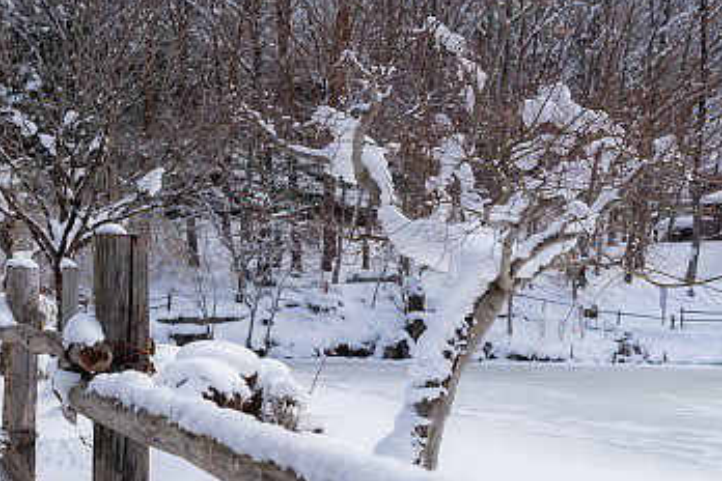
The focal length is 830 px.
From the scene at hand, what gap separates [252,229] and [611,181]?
1211 centimetres

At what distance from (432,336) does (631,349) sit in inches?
857

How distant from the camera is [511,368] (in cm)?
2369

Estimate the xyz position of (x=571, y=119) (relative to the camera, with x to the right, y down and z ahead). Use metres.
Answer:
(1.70, -0.94, 6.90)

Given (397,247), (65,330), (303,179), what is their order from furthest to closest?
(303,179) > (397,247) > (65,330)

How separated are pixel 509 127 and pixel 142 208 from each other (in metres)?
7.11

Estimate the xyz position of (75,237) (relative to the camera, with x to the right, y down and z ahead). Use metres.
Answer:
(-3.77, 0.00, 11.10)

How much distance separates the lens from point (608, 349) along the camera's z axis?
2730cm

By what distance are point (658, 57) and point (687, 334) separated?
23929mm

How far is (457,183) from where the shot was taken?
7672 mm

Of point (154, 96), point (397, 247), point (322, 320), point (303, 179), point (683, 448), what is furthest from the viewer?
point (322, 320)

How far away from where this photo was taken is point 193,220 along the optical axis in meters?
26.3

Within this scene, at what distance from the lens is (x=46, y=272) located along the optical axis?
50.3 feet

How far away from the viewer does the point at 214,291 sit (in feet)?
87.0

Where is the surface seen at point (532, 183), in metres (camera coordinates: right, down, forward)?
(1.42, -0.44, 7.05)

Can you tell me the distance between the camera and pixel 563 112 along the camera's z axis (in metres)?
6.97

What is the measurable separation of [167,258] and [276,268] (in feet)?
14.8

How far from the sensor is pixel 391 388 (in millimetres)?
17823

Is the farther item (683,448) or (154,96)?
(154,96)

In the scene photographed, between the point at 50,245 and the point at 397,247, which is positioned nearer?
the point at 397,247

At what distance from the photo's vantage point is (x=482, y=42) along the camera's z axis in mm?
8450

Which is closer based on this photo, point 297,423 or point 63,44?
point 297,423

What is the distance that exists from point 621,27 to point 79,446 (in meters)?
6.49
